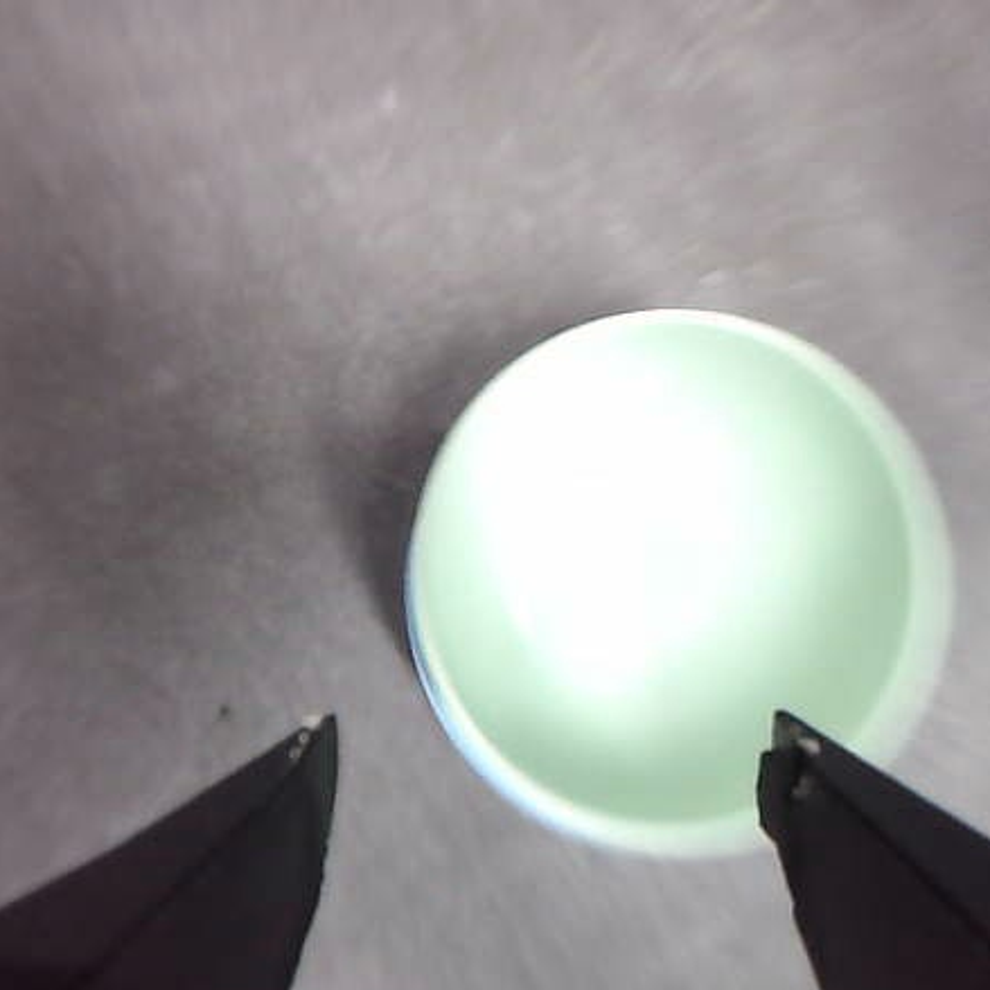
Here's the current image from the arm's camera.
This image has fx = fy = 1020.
[request] For alignment with the top green bowl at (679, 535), is a left correction of the hand required? Return a boolean.
[reply] false
[request] Looking at this photo, what's the depth of the top green bowl? Tell me briefly.
[reply] Approximately 35.4 cm.
